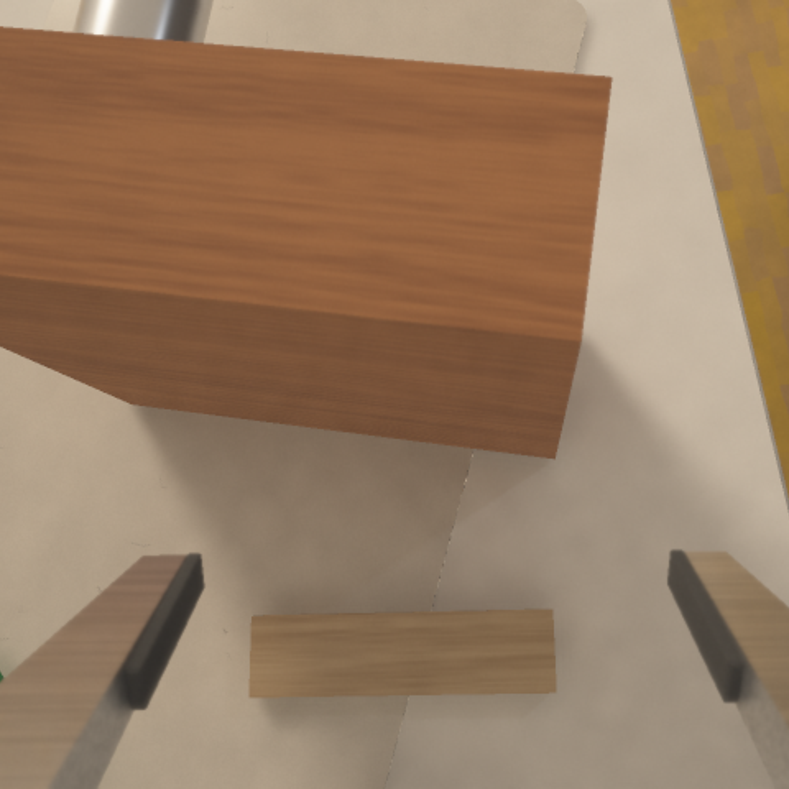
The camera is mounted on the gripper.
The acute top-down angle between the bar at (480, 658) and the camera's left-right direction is 0°.
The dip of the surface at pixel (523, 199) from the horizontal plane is 0°.
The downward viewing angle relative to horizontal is 75°.
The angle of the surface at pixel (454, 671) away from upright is 90°.
